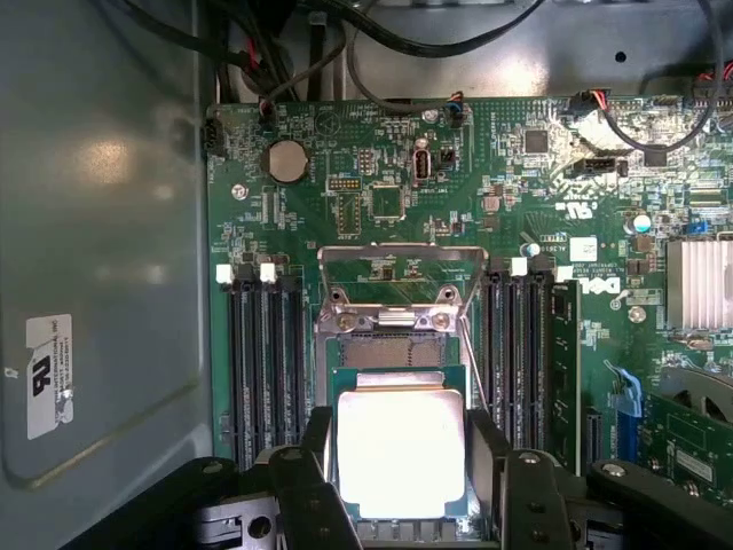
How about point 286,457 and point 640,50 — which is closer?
point 286,457

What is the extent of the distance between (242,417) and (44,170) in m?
0.147

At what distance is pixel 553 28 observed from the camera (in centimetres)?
23.1

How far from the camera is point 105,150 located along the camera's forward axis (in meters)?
0.143

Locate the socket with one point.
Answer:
(395, 354)

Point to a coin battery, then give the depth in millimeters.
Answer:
[285,162], 218 millimeters

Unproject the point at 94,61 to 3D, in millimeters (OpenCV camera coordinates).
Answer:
(-83, -67, 137)

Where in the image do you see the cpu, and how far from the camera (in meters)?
[400,454], 0.133 meters

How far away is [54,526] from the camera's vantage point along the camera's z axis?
11.8 centimetres

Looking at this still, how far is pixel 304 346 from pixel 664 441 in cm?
16.7

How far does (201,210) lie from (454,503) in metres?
0.170

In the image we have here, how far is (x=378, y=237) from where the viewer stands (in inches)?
8.79

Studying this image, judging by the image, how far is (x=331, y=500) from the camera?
84 mm

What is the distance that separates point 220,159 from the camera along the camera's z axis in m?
0.224

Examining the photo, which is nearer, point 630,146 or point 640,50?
point 630,146

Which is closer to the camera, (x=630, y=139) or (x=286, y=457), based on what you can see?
(x=286, y=457)

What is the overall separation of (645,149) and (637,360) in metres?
0.102

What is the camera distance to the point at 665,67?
23.1 cm

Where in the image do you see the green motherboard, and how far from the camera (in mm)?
(538,205), 221 mm

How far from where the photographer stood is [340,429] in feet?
0.442

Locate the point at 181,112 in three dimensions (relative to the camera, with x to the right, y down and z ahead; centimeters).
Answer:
(-8.3, -7.5, 20.1)
